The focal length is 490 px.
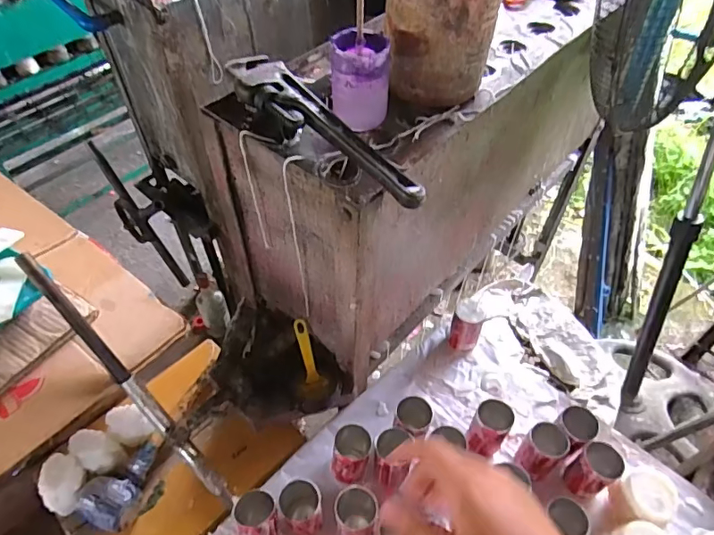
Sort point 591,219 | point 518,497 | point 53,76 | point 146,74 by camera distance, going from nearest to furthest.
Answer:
1. point 518,497
2. point 146,74
3. point 591,219
4. point 53,76

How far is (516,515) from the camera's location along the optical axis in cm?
36.1

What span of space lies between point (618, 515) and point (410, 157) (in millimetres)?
558

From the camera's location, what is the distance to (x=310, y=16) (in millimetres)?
1146

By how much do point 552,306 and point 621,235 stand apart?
1.723ft

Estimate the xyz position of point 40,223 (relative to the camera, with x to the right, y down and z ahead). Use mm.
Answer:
(-502, -70, 784)

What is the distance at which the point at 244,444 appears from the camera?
79.1cm

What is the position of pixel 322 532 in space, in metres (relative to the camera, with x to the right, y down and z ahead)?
(-0.047, 0.363, 0.675)

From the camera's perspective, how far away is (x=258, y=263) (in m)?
0.759

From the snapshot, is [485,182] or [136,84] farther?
[136,84]

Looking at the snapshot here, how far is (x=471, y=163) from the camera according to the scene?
2.177 feet

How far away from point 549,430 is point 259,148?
53.8 cm

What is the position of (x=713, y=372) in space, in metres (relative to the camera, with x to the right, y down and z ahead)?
(1.015, 0.299, 1.407)

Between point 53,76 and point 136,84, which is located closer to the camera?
point 136,84

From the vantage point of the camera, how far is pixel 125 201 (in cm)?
120.9

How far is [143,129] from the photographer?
1250mm

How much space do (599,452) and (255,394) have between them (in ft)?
1.652

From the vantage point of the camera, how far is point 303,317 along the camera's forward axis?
0.756 meters

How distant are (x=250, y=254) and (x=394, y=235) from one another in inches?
10.30

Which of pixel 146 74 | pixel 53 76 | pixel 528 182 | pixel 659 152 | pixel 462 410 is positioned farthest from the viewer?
pixel 659 152

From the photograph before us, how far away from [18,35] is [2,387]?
123.5 cm

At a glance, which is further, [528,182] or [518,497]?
[528,182]

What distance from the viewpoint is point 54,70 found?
1515 mm
